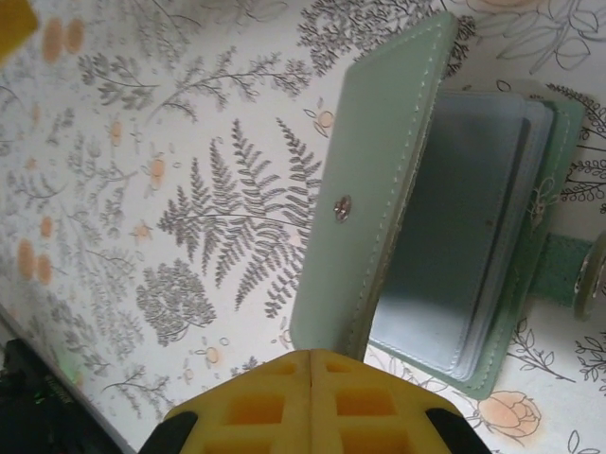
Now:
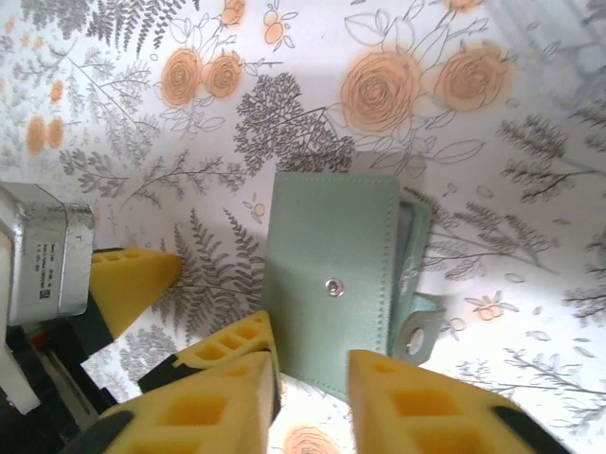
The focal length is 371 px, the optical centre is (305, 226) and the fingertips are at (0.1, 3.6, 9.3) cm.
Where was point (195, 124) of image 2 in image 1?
[247, 13]
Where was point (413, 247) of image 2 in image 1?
[554, 164]
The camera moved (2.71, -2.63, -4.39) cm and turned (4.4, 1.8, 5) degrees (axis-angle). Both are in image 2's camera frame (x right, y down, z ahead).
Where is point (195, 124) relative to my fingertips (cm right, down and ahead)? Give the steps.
In image 1: (247, 13)
Lens distortion: small
Without the rotation = (247, 13) rotated by (-4.4, -1.8, -5) degrees = (221, 54)
Disparity in y = 54 - 124 = -70 px
Pixels from centre = 54 - 226 = -172 px
Depth = (focal length · move down - pixels from centre · move ahead) / disparity = (371 · (-2.63) - (-172) · (-4.39)) / (-70) = (-975.73 - 755.08) / (-70) = -1730.81 / (-70) = 24.7 cm
Right of the camera = (x - centre x) · depth / focal length = (195 - 305) · 24.7 / 371 = -7.3 cm
Down from the camera = (y - centre y) · depth / focal length = (124 - 226) · 24.7 / 371 = -6.8 cm
From the fingertips = (right, down, depth) - fingertips = (-7.3, -6.8, 24.7) - (0.1, 3.6, 9.3) = (-7.4, -10.4, 15.4) cm
Between the fingers? no
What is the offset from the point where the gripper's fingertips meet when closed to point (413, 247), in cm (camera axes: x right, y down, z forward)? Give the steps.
In image 1: (554, 164)
Lens distortion: small
Without the rotation = (554, 164) rotated by (-4.4, -1.8, -5) degrees = (530, 174)
Disparity in x = 530 - 413 = 117 px
Pixels from centre = 530 - 305 = 225 px
Depth = (focal length · move right - pixels from centre · move ahead) / disparity = (371 · 2.71 - 225 · (-4.39)) / 117 = (1005.41 - (-987.75)) / 117 = 1993.16 / 117 = 17.0 cm
Right of the camera = (x - centre x) · depth / focal length = (413 - 305) · 17.0 / 371 = 4.9 cm
Down from the camera = (y - centre y) · depth / focal length = (247 - 226) · 17.0 / 371 = 1.0 cm
From the fingertips = (right, down, depth) - fingertips = (4.9, 1.0, 17.0) - (0.1, 3.6, 9.3) = (4.8, -2.6, 7.7) cm
Between the fingers? no
